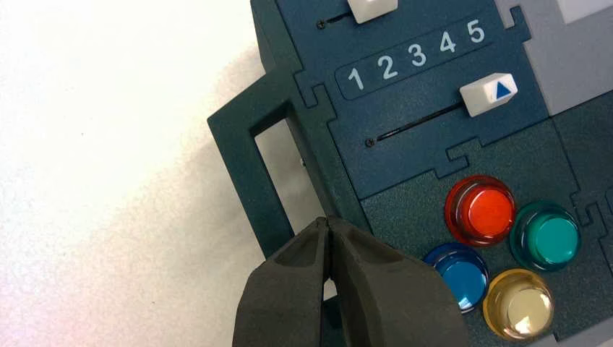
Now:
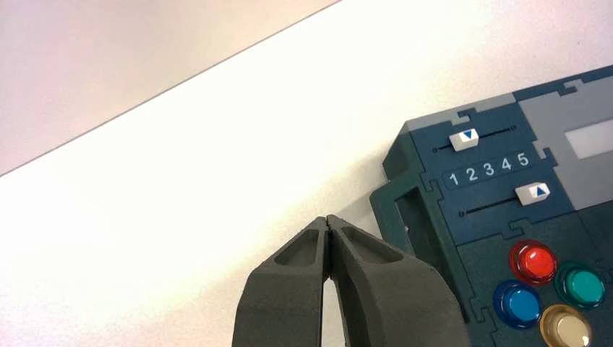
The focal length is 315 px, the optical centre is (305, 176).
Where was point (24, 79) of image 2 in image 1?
out of view
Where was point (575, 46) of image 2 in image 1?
out of view
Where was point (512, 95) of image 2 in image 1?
out of view
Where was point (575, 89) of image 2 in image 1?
out of view
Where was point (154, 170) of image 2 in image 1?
out of view
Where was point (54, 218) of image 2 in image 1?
out of view
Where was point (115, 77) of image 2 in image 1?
out of view
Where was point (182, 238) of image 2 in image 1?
out of view
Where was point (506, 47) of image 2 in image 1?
out of view
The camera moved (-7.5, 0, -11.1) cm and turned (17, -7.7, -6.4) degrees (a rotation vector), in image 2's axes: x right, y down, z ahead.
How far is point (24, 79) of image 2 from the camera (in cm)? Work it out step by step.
Same point in image 1: out of view, so can't triangulate
Estimated depth ≈ 32.1 cm
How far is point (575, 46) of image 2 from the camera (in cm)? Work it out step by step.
Same point in image 1: out of view, so can't triangulate
Estimated depth ≈ 37.1 cm
